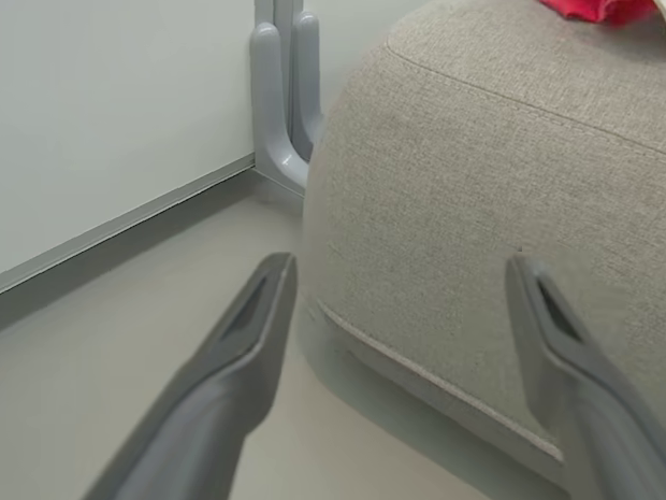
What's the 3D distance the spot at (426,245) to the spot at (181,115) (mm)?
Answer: 344
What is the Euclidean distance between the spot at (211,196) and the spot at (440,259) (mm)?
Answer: 460
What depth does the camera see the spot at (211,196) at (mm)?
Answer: 720
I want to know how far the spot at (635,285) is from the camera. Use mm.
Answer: 261
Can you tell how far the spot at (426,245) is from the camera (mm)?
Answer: 332
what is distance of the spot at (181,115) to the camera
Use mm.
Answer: 561
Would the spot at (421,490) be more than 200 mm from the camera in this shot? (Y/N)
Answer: Y
